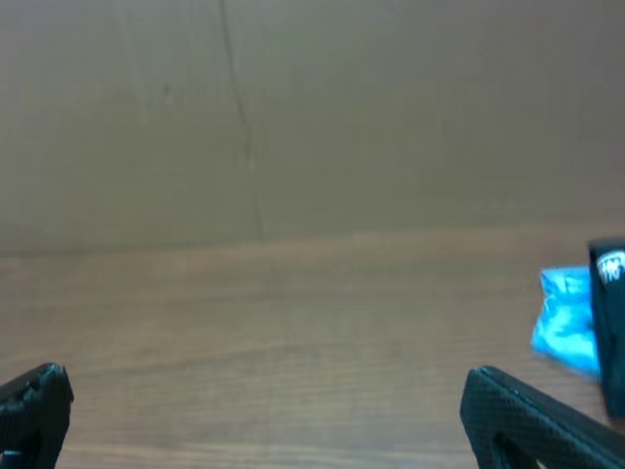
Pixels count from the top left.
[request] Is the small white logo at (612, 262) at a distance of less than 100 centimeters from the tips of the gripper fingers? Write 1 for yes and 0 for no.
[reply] 1
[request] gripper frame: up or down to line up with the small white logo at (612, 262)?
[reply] down
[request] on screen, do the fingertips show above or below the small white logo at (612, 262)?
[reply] below
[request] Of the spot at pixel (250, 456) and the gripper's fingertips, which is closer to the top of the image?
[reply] the gripper's fingertips
